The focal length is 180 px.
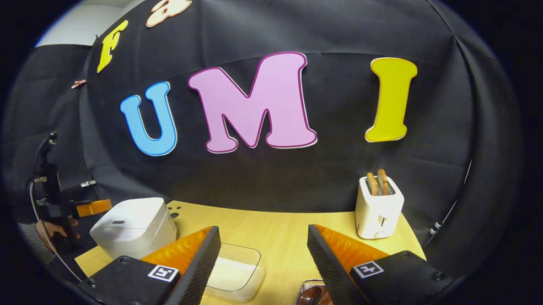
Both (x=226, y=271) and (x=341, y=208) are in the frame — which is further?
(x=341, y=208)

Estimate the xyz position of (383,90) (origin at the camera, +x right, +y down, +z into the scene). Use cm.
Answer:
(32.5, -20.1, 40.5)

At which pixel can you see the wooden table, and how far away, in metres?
[278,231], 0.581 metres

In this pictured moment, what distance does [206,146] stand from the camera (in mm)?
575

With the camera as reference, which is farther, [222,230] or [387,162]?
[222,230]

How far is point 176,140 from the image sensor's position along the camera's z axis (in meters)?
0.584

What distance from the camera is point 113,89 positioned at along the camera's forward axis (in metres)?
0.491

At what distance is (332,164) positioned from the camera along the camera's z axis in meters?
0.554

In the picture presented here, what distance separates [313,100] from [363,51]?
0.749ft

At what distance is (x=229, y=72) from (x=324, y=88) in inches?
10.59

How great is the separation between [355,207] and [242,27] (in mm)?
814

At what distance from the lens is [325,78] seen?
16.69 inches

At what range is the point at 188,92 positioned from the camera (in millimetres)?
494

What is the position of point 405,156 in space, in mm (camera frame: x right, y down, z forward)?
(467, 12, 488)

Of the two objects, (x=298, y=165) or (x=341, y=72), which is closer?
(x=341, y=72)

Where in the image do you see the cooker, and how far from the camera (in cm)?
[134, 225], 35.7 cm

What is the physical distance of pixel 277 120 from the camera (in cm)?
49.4

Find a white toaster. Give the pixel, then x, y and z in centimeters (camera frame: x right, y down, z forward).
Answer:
[378,206], at (29.4, 16.3, 39.7)

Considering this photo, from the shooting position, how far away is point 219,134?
54.2 cm

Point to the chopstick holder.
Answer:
(313, 298)

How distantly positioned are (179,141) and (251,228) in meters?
0.458
